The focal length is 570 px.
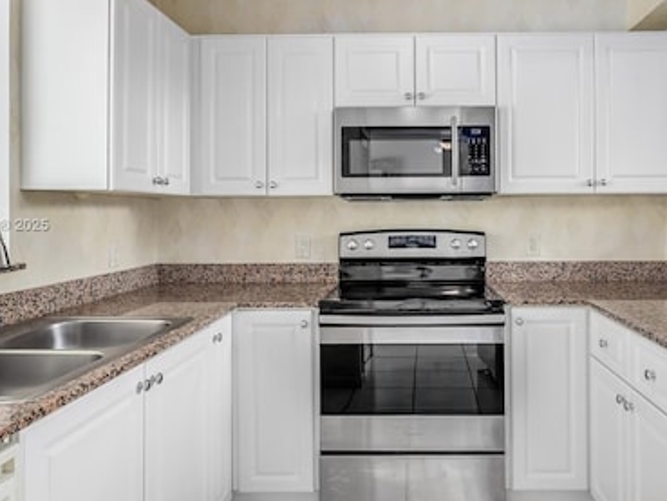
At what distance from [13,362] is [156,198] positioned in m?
1.44

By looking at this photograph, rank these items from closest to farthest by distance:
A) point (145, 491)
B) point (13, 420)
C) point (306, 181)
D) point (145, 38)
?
point (13, 420) → point (145, 491) → point (145, 38) → point (306, 181)

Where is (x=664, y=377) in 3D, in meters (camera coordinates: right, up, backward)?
(0.99, -0.38, -1.61)

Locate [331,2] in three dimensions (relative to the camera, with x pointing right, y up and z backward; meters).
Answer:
(0.00, 1.31, -2.95)

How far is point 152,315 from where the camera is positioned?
7.21 feet

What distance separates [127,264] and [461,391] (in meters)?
1.66

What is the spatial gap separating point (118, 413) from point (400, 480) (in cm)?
125

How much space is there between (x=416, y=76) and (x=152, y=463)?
1.92 meters

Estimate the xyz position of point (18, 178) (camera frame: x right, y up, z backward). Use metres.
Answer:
(-1.07, 0.25, -2.08)

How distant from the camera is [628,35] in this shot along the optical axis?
8.15ft

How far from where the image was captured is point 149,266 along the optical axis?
304 cm

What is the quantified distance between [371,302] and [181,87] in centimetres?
130

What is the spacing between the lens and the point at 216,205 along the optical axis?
309 cm

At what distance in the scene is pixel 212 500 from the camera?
2246 mm

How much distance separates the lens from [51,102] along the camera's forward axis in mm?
2043

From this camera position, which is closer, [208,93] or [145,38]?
[145,38]

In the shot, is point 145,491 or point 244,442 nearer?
point 145,491

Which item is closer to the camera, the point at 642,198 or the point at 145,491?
the point at 145,491

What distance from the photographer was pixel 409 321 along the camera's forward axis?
7.63 ft

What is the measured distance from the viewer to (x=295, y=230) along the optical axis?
119 inches

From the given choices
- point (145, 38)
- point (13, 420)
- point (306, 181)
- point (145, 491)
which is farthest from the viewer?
point (306, 181)

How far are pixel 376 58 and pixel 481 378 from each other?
1.53 meters

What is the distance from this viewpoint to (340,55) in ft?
8.75
